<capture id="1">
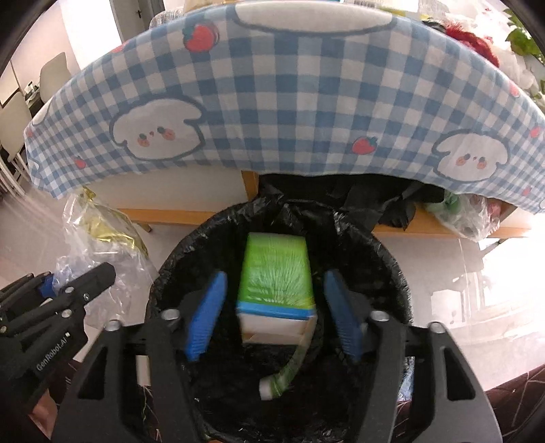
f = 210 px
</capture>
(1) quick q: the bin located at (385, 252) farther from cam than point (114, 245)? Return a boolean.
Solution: true
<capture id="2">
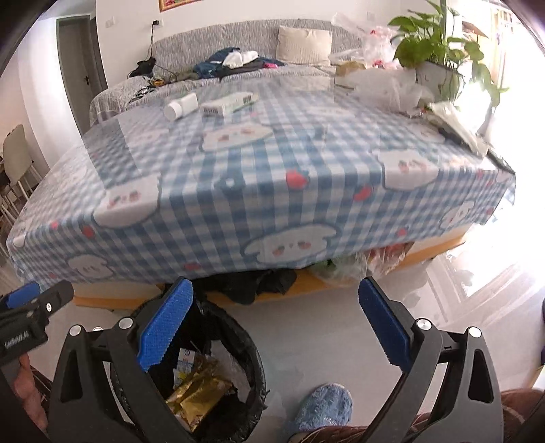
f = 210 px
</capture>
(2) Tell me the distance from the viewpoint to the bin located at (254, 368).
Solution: 24.9 cm
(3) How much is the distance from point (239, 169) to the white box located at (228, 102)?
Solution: 20.0 cm
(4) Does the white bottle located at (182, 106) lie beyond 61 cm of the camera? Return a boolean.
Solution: false
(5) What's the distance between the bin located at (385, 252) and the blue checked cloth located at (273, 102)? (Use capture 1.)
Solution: 18.2 cm
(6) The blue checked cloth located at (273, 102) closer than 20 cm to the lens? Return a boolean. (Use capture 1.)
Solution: true
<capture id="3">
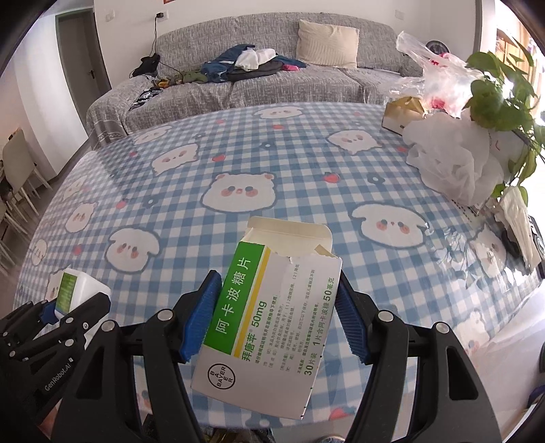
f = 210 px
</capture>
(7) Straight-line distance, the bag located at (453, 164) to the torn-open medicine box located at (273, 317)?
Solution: 36.8 cm
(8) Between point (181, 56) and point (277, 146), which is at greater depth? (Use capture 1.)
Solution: point (277, 146)
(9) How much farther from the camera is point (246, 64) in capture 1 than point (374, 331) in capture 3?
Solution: 4.5 cm
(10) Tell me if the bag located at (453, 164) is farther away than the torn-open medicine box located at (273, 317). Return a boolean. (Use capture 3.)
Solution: true
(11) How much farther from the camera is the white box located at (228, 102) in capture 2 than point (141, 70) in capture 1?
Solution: 21.7 cm
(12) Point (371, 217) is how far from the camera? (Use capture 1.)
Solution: 30.6 cm
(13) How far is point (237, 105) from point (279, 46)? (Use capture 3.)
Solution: 71.7 cm
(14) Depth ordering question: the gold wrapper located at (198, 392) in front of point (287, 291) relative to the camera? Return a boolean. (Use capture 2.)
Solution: true
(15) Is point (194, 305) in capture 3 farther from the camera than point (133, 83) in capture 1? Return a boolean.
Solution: false
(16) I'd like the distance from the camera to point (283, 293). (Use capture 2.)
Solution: 41.8 cm
